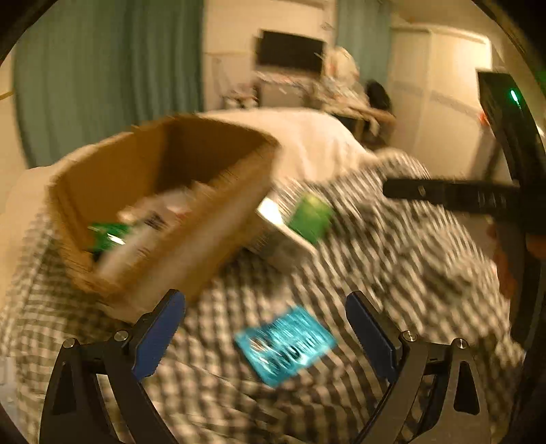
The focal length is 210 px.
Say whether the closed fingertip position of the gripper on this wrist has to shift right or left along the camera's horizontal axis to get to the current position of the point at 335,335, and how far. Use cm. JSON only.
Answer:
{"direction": "right", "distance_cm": 7.7}

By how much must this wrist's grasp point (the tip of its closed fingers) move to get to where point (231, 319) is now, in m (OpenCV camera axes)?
(-0.043, 0.070, 0.092)

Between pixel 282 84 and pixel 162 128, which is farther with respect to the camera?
pixel 282 84

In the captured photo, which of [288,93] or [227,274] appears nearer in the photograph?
[227,274]

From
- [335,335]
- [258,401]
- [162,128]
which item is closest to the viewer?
[258,401]

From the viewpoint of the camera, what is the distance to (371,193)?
1.211 feet

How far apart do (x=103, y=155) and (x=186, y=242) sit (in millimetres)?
221

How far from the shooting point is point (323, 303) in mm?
247

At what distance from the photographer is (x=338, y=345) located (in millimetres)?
201

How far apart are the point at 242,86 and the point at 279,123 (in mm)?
1631

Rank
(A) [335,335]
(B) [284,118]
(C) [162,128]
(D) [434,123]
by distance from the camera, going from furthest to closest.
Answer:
1. (D) [434,123]
2. (B) [284,118]
3. (C) [162,128]
4. (A) [335,335]

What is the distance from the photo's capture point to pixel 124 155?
255 millimetres

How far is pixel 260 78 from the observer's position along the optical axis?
5.664 feet

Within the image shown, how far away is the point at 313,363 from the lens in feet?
0.608

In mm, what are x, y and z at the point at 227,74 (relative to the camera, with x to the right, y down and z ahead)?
(-409, -1497, 1646)

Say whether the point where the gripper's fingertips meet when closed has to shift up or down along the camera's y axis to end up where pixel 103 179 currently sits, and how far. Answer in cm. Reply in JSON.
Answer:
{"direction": "up", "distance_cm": 10.6}

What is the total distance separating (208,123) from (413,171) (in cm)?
41.9

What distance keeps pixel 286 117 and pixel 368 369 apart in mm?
679

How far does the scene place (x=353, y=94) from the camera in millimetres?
1794

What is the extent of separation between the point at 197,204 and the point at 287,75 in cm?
222.3

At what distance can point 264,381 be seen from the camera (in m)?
0.169

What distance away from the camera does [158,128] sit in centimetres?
29.1

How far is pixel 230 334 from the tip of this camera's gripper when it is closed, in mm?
122

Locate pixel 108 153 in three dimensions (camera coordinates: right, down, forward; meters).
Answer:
(-0.237, -0.109, 0.228)

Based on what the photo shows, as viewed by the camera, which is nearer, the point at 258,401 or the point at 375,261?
the point at 258,401

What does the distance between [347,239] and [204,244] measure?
8.98 inches

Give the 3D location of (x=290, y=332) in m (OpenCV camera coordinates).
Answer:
(0.024, 0.116, 0.212)
